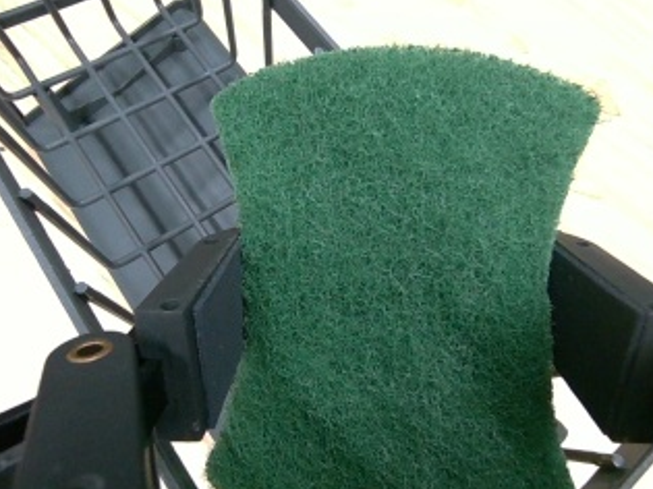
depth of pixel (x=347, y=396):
8 centimetres
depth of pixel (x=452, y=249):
8 centimetres
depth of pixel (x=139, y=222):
19 centimetres
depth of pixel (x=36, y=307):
19 centimetres
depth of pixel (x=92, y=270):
20 centimetres
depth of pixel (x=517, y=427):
8 centimetres
